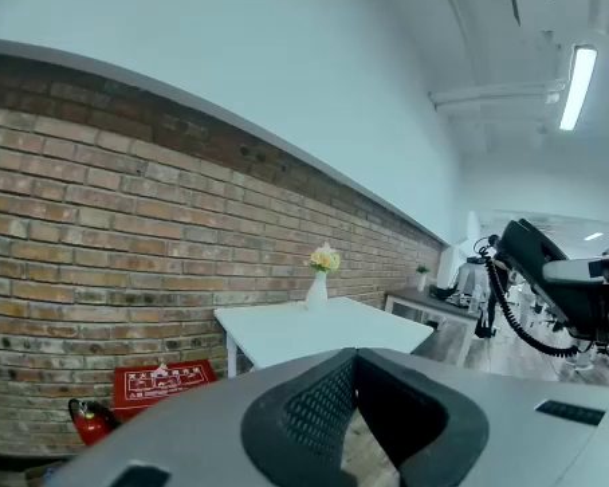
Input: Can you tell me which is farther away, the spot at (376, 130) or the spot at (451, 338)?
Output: The spot at (451, 338) is more distant.
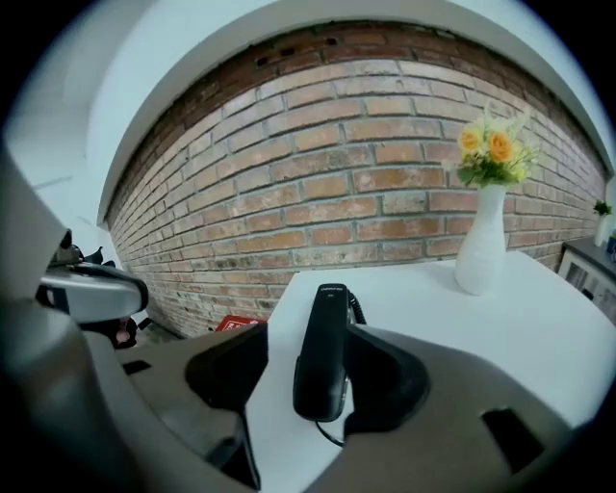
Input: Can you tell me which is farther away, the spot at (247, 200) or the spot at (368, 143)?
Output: The spot at (247, 200) is more distant.
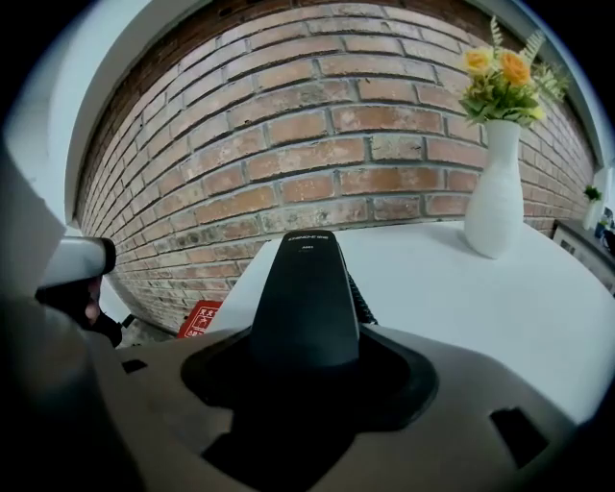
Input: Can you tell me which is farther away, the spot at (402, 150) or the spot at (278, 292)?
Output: The spot at (402, 150) is more distant.
